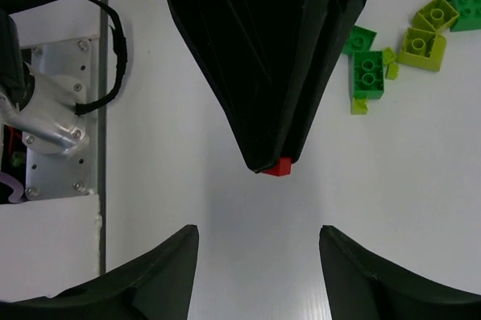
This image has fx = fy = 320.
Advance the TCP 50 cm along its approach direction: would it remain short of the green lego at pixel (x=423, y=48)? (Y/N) N
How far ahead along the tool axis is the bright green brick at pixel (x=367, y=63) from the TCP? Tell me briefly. The bright green brick at pixel (x=367, y=63): 24.3 cm.
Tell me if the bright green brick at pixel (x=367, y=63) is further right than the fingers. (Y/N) Y
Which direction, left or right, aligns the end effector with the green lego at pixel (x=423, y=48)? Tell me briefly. Right.
